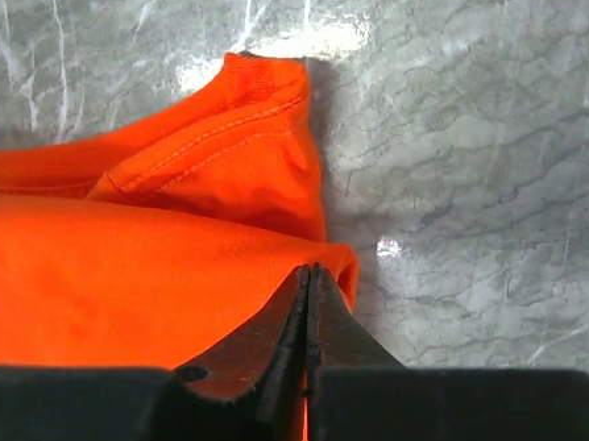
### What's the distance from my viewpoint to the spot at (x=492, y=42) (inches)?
6in

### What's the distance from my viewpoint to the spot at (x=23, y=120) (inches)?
9in

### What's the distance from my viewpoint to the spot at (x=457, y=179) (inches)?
6in

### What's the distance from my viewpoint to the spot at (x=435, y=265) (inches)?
7in

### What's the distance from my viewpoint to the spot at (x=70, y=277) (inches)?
7in

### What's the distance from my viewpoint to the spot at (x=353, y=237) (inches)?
7in

